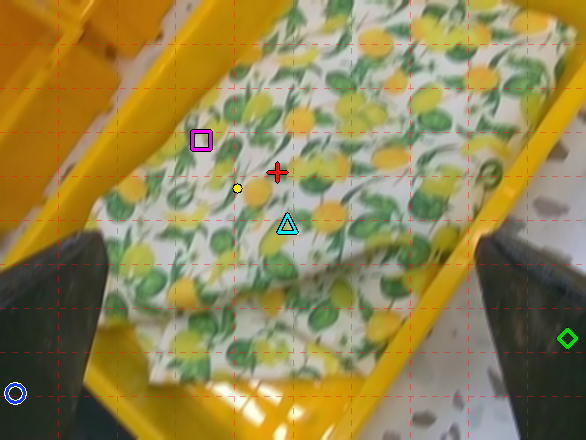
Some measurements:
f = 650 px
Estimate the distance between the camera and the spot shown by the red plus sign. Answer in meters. roughly 0.403 m
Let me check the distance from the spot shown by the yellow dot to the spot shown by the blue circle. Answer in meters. roughly 0.315 m
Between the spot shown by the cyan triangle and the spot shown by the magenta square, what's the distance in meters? roughly 0.108 m
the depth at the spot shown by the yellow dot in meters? roughly 0.418 m
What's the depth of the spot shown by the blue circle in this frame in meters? roughly 0.107 m
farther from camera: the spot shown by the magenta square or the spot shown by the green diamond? the spot shown by the magenta square
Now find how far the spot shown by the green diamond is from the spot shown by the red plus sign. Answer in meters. roughly 0.310 m
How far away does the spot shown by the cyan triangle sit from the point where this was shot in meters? roughly 0.380 m
